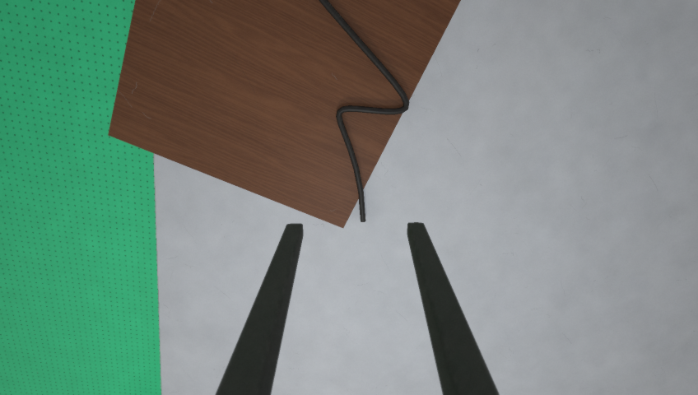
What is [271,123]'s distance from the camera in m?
0.409

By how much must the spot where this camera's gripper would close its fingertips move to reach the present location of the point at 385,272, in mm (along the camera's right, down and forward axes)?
(47, 88, 340)

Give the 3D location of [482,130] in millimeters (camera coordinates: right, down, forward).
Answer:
(152, -76, 417)

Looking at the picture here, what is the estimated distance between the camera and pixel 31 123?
1.021 meters

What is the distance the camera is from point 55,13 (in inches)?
35.95

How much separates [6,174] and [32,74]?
1.071ft

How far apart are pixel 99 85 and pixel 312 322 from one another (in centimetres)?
90.5

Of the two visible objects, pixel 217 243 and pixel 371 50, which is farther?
pixel 217 243

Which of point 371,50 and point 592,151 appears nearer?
point 371,50

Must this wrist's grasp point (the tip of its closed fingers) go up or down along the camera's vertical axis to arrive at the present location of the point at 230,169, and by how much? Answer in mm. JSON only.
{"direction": "up", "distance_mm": 46}

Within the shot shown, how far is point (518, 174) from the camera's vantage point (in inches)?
17.32

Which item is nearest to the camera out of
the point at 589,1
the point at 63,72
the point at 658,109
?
the point at 589,1

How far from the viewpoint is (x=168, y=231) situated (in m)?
0.463

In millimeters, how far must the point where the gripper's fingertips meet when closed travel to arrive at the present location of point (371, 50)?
280

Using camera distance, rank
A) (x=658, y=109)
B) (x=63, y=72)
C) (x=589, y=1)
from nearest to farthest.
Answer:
1. (x=589, y=1)
2. (x=658, y=109)
3. (x=63, y=72)

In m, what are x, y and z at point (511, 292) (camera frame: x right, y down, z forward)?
(0.226, 0.132, 0.511)

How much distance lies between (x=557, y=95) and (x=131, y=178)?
1117 mm

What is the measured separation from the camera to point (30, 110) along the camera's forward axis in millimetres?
1008

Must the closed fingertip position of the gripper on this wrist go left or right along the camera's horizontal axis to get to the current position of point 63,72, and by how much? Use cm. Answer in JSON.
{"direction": "left", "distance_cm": 75.5}

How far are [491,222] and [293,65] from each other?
304mm

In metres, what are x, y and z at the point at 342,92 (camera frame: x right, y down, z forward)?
(-0.008, -0.113, 0.397)

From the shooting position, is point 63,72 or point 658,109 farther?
point 63,72

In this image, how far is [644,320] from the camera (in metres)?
0.536

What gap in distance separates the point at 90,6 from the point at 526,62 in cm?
103.1

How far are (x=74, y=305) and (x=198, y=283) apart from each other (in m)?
1.118

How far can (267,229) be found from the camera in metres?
0.464

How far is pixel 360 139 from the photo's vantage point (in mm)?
418
